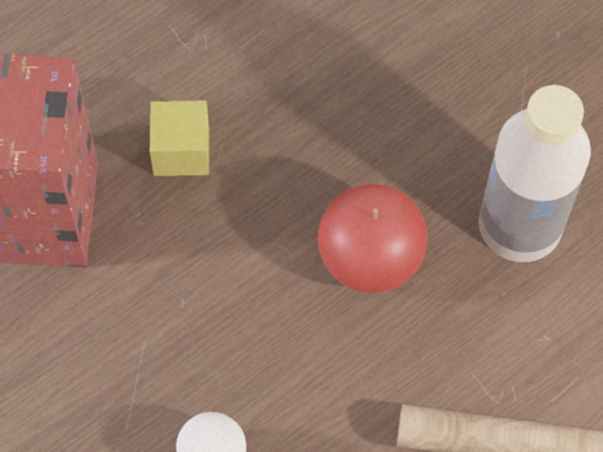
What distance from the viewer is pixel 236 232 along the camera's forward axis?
1.055 meters

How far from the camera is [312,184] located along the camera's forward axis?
1.068 m

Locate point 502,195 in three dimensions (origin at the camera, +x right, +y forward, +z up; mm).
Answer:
(116, 983, 18)

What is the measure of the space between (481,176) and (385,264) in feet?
0.376

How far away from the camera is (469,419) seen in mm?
982

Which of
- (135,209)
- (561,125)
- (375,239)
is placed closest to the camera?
(561,125)

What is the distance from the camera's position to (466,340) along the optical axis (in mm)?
1027

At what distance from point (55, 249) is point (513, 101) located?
0.307 m

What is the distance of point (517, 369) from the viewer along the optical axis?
1.020 meters

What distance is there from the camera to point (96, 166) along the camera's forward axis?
41.89 inches

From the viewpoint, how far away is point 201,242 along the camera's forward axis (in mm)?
1052

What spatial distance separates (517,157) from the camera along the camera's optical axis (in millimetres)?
947

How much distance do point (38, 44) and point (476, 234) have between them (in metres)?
0.310

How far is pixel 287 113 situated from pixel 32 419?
0.831 ft

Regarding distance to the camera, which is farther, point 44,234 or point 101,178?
point 101,178

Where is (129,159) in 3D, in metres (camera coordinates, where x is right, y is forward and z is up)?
(-0.108, 1.074, 0.042)
